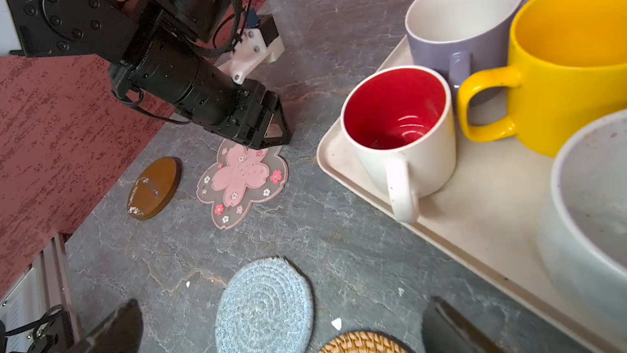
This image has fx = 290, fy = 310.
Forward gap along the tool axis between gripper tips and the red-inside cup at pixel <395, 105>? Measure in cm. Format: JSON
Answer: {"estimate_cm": 19.9}
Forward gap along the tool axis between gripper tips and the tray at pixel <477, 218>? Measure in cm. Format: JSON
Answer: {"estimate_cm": 12.2}
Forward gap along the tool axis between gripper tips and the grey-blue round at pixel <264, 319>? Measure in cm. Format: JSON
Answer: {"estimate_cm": 11.7}
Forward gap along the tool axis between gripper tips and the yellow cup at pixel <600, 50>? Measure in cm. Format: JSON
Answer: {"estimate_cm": 15.4}
